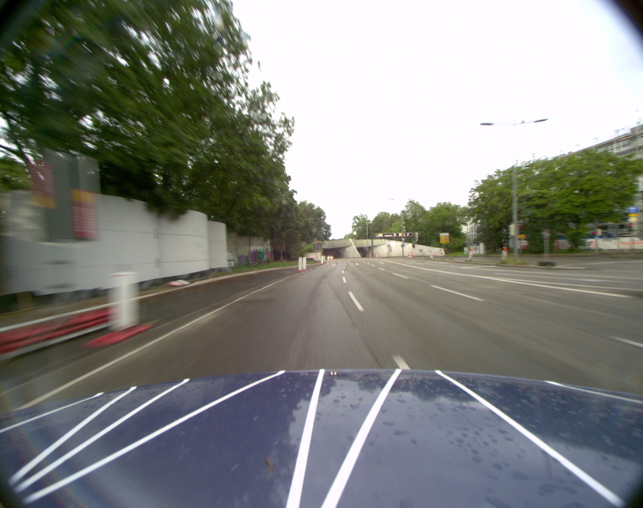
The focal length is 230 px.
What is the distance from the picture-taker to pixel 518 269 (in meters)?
15.7

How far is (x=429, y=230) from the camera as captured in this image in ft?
217

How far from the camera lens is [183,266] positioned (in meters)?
12.8

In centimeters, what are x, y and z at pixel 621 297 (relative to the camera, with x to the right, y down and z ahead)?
(842, 116, 636)

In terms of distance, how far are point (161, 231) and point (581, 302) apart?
16.9 m

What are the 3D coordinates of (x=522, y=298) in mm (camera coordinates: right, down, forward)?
(6230, 1292, 7047)

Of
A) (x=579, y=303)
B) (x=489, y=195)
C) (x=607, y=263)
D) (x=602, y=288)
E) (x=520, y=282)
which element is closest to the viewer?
(x=579, y=303)

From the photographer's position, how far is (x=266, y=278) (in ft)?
50.0

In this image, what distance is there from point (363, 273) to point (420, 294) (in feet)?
27.7

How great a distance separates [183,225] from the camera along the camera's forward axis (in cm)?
1285

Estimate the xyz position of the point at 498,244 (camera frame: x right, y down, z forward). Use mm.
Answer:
(32043, -2209, 41153)

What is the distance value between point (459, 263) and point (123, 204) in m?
26.9

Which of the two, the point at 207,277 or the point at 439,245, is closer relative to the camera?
the point at 207,277

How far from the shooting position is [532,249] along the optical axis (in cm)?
3364

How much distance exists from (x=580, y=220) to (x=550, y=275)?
3090 cm

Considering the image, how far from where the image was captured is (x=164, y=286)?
11422 millimetres

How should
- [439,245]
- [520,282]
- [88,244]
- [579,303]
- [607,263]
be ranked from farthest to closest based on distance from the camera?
[439,245] → [607,263] → [520,282] → [579,303] → [88,244]

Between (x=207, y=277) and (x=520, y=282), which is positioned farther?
(x=207, y=277)

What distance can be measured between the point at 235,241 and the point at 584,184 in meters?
43.4

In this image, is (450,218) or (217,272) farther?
(450,218)

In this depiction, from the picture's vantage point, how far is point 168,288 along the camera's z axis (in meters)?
11.3

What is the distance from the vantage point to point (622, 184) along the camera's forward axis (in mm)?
29705

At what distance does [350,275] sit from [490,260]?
1556 centimetres
